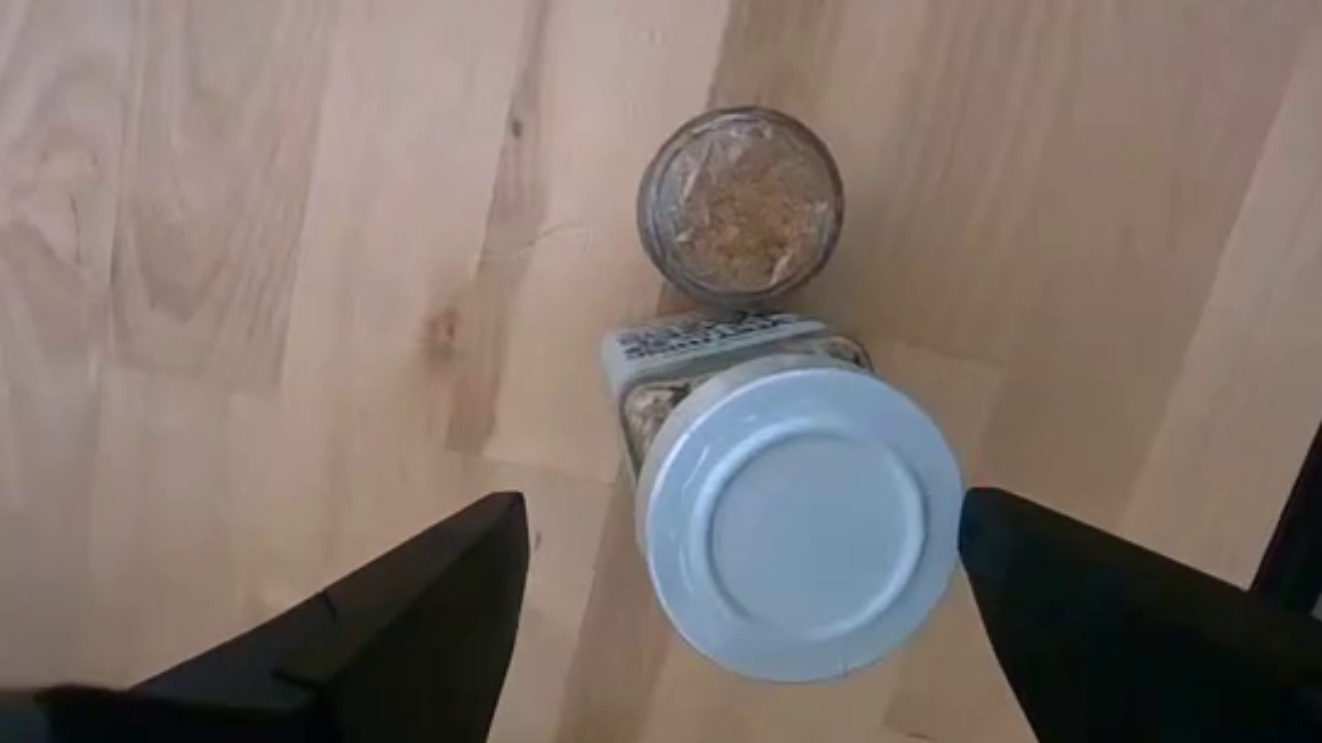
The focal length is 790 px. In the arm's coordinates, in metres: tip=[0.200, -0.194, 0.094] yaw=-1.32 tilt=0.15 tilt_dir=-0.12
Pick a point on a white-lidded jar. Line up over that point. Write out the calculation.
White-lidded jar: pixel (797, 524)
Where the gripper would land: (734, 530)
Gap right in the picture ≈ 0.008 m
Gap up in the picture ≈ 0.003 m
Picture right, in the arm's axes = (cos(yaw), sin(yaw)) = (cos(-1.32), sin(-1.32)) = (0.248, -0.969)
Picture up, in the arm's axes = (-sin(yaw), cos(yaw)) = (0.969, 0.248)
Move = gap right * picture right + gap up * picture up = 0.008 * (0.248, -0.969) + 0.003 * (0.969, 0.248) = (0.005, -0.007) m
New position = tip + move = (0.200, -0.194) + (0.005, -0.007) = (0.205, -0.201) m
Length of the move = sqrt(0.005^2 + (-0.007)^2) = 0.009 m
Lined up already (within 0.02 m)? 0.009 < 0.02, so yes
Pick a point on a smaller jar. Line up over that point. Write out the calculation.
Smaller jar: pixel (743, 198)
Where the gripper would land: (734, 530)
Gap right in the picture ≈ 0.008 m
Gap up in the picture ≈ 0.047 m
Picture right, in the arm's axes = (cos(yaw), sin(yaw)) = (cos(-1.32), sin(-1.32)) = (0.248, -0.969)
Picture up, in the arm's axes = (-sin(yaw), cos(yaw)) = (0.969, 0.248)
Move = gap right * picture right + gap up * picture up = 0.008 * (0.248, -0.969) + 0.047 * (0.969, 0.248) = (0.048, 0.004) m
New position = tip + move = (0.200, -0.194) + (0.048, 0.004) = (0.248, -0.190) m
Length of the move = sqrt(0.048^2 + 0.004^2) = 0.048 m
Lined up already (within 0.02 m)? 0.048 >= 0.02, so no
